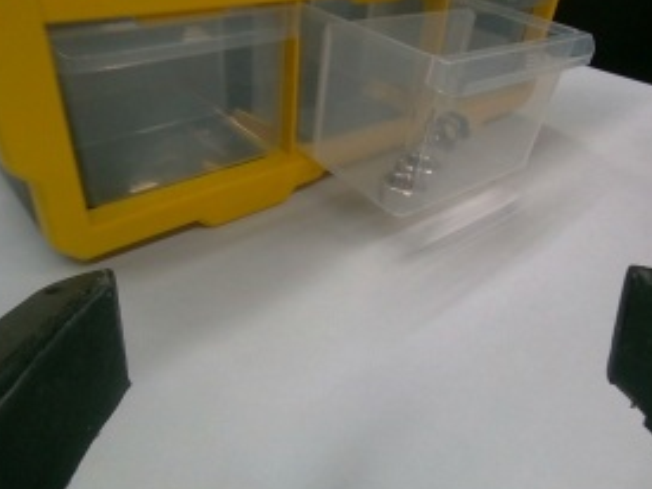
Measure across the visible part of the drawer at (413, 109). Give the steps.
True size ≈ 13.2 cm
Opposite edges: (306, 123), (551, 93)
Apparent size = √((551 - 306)² + (123 - 93)²) = 247 px
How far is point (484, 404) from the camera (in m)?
0.200
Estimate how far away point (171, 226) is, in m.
0.259
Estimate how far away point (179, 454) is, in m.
0.173
